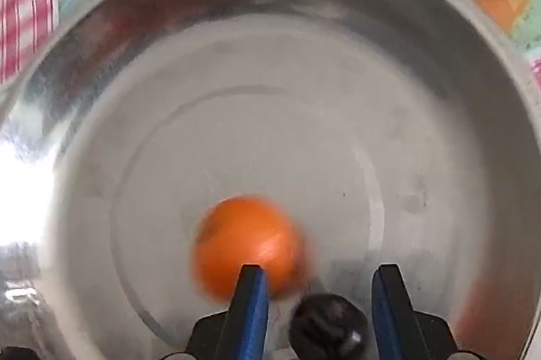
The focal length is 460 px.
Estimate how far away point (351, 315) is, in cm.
14.0
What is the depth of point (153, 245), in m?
0.179
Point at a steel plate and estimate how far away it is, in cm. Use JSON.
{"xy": [319, 74], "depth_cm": 18.7}
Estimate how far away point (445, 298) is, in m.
0.154
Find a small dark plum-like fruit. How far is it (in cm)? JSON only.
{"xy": [327, 327], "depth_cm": 13.7}
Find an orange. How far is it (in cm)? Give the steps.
Location: (240, 233)
Opposite edges: (193, 253), (300, 241)
Size in the image = sqrt((300 - 193)^2 + (253 - 241)^2) = 108 px
Actual size ≈ 3.6 cm
Distance from the camera = focal length * actual size / size in the image = 460 * 3.6 / 108 = 15.3 cm
